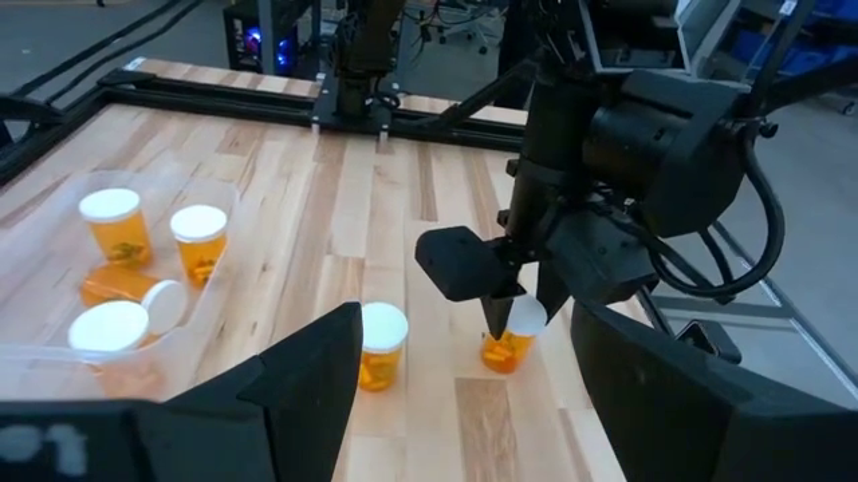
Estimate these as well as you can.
Query: In this wrist-cam shot, is the sixth bottle at (382, 346) on the left or the right side of the fingers?
Result: left
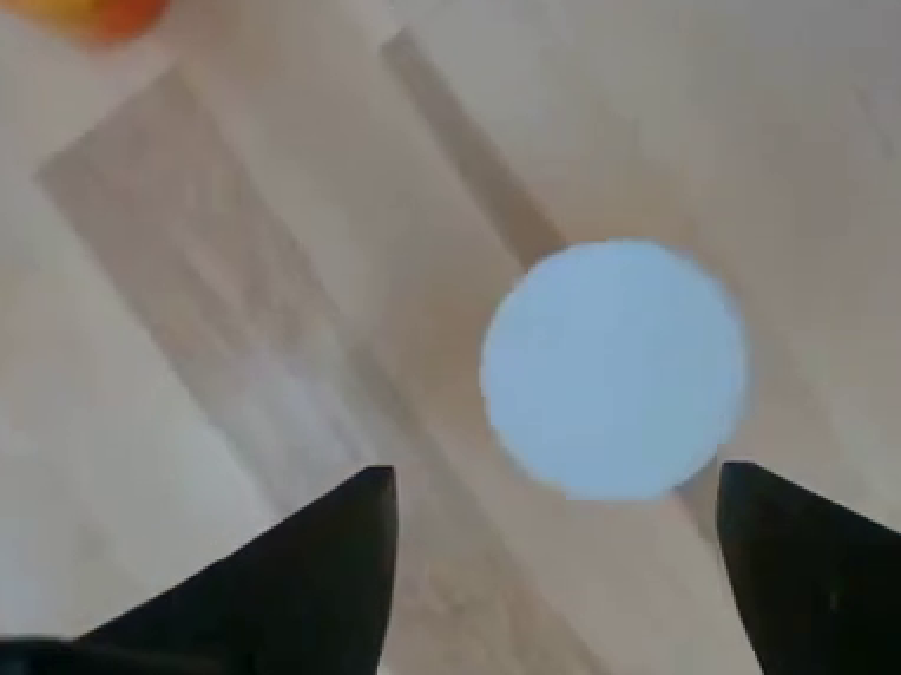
Query: In this wrist-cam shot, is the white cap at (614, 371) on the left or the right side of the fingers?
Result: right
